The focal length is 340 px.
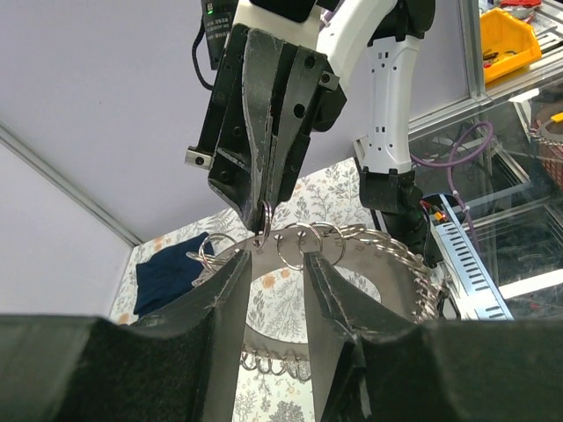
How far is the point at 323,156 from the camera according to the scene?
0.902 m

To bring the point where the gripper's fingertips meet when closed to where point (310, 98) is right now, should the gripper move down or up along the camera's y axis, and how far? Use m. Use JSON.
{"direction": "up", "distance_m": 0.090}

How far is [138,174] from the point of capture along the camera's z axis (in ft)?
3.002

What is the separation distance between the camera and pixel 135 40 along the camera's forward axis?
686 mm

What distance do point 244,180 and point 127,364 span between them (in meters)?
0.163

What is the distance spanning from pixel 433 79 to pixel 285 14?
665mm

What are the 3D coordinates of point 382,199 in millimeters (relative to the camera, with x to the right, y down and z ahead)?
(155, -27, 538)

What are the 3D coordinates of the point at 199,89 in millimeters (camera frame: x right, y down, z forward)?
(-190, -285, 765)

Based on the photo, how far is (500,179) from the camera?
609 mm

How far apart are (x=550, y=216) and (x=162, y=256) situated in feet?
2.626

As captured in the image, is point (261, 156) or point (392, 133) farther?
point (392, 133)

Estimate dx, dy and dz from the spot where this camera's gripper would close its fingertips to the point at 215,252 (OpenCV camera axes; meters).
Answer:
(-0.163, 0.072, 0.692)

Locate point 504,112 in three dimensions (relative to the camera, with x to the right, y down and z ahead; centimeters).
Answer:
(46.3, -21.6, 70.9)

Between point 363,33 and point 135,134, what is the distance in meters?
0.631

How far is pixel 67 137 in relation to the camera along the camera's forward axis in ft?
2.717

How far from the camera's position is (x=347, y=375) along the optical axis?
0.200ft

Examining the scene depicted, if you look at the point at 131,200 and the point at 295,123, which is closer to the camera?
the point at 295,123

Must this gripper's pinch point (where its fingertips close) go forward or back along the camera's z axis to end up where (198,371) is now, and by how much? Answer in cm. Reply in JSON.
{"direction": "back", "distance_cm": 8.5}

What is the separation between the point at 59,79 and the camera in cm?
73.3

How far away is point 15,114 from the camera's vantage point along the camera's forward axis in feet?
2.564

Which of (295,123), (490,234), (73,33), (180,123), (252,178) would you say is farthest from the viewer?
(180,123)

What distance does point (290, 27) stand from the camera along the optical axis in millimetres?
218

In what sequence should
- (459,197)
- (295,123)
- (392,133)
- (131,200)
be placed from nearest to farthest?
(295,123) → (392,133) → (459,197) → (131,200)

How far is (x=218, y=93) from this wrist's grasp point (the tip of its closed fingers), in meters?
0.123

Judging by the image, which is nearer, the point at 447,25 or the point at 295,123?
the point at 295,123

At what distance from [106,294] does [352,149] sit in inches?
30.13

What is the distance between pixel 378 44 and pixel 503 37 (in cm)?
54.2
